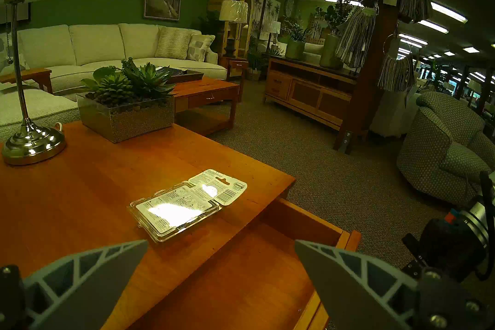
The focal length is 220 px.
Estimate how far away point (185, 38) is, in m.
2.928
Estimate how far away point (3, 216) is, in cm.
30.1
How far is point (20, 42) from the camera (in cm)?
173.1
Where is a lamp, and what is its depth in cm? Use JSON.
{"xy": [234, 11], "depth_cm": 263.5}
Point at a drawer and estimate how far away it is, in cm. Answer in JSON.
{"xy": [277, 83], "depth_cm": 306.8}
